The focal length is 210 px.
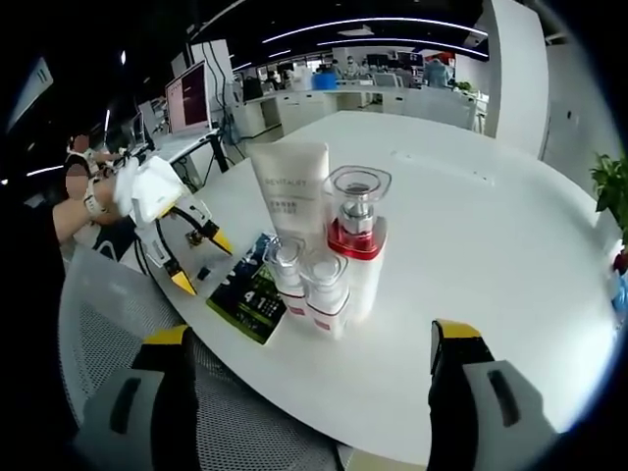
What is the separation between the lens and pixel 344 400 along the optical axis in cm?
15.2

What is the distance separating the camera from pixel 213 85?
9.632ft

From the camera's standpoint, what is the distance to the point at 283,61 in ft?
12.56

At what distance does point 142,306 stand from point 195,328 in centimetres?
14.7

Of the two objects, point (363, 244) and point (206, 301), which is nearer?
point (363, 244)

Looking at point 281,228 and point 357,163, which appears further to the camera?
point 357,163

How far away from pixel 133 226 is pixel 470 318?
0.43 m

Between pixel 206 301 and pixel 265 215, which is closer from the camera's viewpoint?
pixel 206 301

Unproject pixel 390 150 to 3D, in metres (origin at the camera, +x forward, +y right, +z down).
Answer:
(0.529, 0.222, -0.243)

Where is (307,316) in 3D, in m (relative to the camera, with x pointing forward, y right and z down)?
(0.184, -0.004, 0.076)

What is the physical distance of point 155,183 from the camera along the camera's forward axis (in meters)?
0.16

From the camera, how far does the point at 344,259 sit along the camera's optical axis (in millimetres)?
133

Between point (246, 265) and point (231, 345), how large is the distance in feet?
0.40

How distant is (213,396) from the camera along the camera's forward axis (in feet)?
0.51

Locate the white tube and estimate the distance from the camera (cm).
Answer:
[289, 196], 13.9 cm

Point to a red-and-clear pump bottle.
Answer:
(358, 240)

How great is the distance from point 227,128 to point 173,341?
3.94 m

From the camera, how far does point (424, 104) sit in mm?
864

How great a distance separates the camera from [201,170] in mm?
1787
